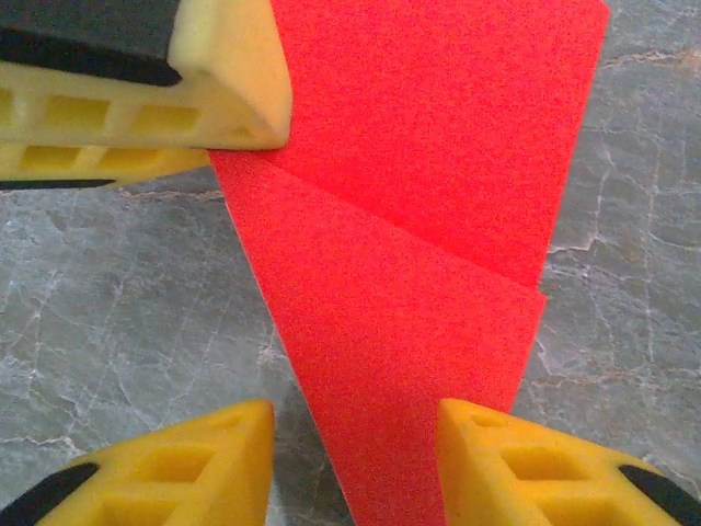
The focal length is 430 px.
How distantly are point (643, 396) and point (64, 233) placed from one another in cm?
17.8

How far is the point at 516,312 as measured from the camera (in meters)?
0.117

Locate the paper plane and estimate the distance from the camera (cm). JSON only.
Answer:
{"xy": [416, 252], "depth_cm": 11.8}

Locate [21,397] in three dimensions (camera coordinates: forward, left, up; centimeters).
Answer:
(12.5, 9.8, -4.1)

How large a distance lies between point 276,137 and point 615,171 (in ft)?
0.340

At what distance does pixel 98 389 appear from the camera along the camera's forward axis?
12.4 centimetres

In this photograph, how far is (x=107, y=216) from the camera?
137mm

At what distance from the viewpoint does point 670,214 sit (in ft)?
0.406

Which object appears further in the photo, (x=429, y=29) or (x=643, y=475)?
(x=429, y=29)

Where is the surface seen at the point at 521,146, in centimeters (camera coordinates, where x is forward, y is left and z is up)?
(12.5, -4.9, 3.3)

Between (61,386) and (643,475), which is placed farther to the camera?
(61,386)

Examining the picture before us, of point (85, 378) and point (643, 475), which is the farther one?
point (85, 378)

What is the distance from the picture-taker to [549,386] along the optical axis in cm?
11.5

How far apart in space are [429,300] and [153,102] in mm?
81

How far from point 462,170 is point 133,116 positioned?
0.088m

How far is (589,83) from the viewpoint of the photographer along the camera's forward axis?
13.2cm

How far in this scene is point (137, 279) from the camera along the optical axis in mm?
131

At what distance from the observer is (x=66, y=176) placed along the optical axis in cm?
7.6
